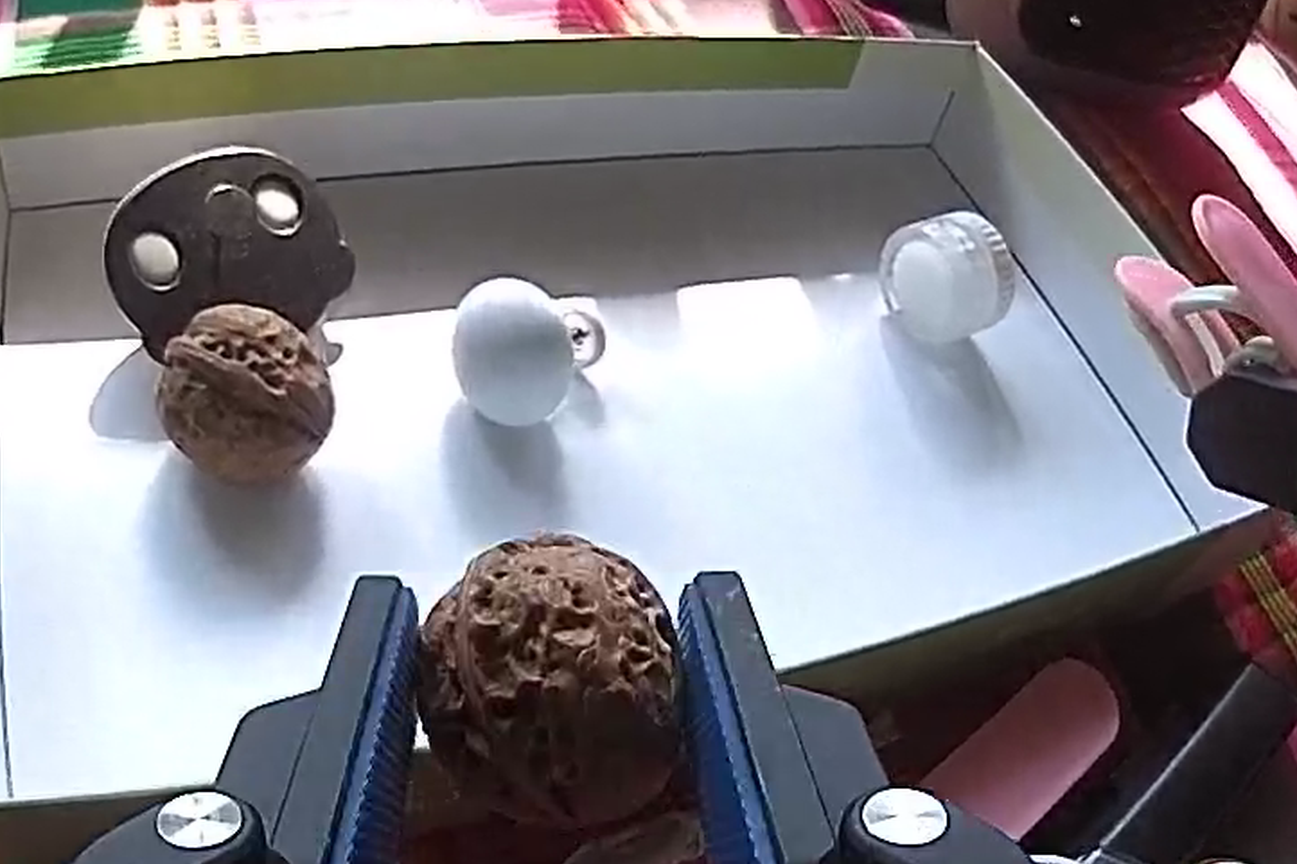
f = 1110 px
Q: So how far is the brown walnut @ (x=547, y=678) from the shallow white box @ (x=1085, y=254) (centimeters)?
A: About 19.7 cm, straight-line.
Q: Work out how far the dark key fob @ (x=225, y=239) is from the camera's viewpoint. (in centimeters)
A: That's 19.7 cm.
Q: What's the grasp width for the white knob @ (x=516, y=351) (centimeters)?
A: Just about 2.4 cm.
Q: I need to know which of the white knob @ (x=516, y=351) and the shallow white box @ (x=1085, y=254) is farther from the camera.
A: The farther one is the shallow white box.
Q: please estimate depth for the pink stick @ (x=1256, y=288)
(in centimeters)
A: It's about 13.8 cm away.
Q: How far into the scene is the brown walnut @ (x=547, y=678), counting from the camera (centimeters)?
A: About 10.3 cm from the camera.
